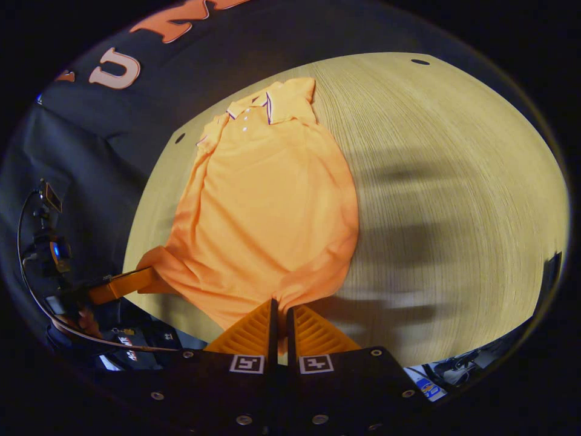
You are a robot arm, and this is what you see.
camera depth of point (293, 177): 8.6 in
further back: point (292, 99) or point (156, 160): Point (156, 160)
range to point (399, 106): 7.9 in
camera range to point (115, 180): 27.7 in
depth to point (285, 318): 4.8 in
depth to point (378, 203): 6.6 in
